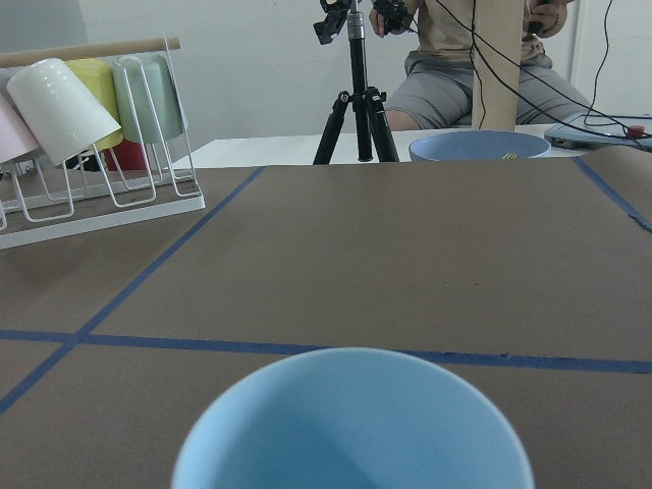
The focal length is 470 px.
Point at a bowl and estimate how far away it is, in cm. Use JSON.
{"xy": [479, 143], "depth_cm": 76.9}
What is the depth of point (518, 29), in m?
1.049
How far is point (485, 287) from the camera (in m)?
0.327
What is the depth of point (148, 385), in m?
0.265
